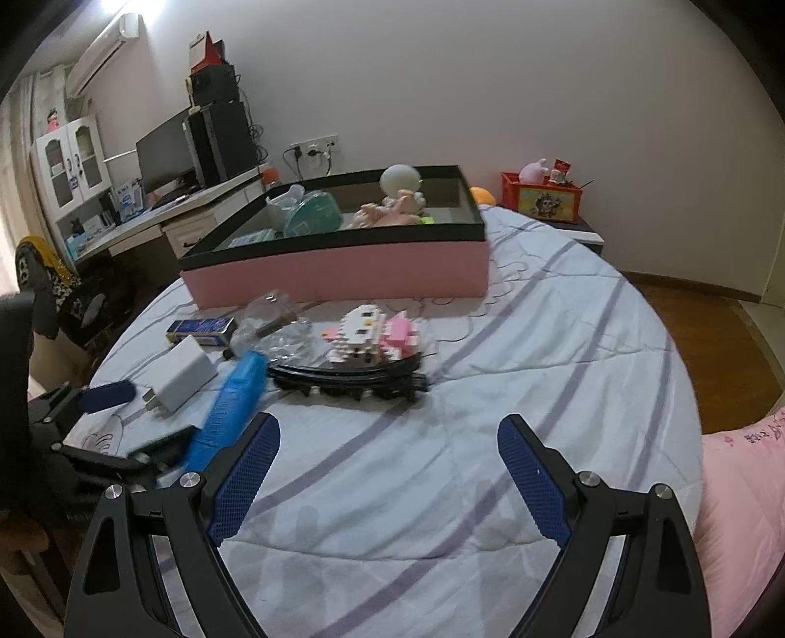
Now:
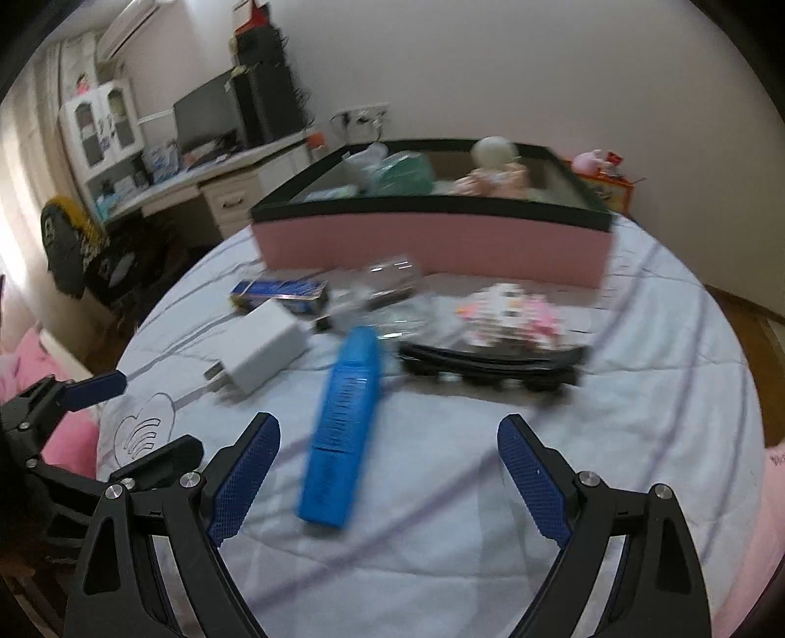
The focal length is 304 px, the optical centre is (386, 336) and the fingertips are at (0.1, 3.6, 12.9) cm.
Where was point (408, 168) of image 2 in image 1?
[320, 205]
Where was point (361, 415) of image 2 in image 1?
[234, 420]
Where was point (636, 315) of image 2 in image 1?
[521, 317]
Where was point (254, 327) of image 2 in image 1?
[174, 359]
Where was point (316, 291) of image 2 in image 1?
[225, 326]
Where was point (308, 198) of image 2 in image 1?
[231, 243]
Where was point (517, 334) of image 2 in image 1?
[364, 349]
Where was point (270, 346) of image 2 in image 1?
[184, 373]
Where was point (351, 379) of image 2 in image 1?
[230, 393]
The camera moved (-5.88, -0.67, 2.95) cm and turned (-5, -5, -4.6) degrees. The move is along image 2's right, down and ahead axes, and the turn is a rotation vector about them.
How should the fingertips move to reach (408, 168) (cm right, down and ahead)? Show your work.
Match in image 1: (320, 205)
Lens distortion: too large to triangulate
Depth ~ 25.8 cm
Right of the camera ~ 2.2 cm
Down from the camera ~ -16.1 cm
From the fingertips = (right, down, depth) - fingertips = (2.2, -16.1, 25.8) - (0.1, 3.6, 12.9) = (2.1, -19.7, 12.9) cm
Would the fingertips close on that exact spot? no
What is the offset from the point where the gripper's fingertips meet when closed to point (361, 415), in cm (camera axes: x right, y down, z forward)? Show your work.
Match in image 1: (234, 420)
Lens distortion: too large to triangulate
Depth ~ 12.2 cm
Right of the camera = (x - centre x) * depth / focal length = (361 - 386) * 12.2 / 304 = -1.0 cm
Down from the camera = (y - centre y) * depth / focal length = (415 - 336) * 12.2 / 304 = 3.2 cm
From the fingertips = (right, down, depth) - fingertips = (-1.0, 3.2, 12.2) - (0.1, 3.6, 12.9) = (-1.1, -0.4, -0.7) cm
Would the fingertips close on that exact spot? yes
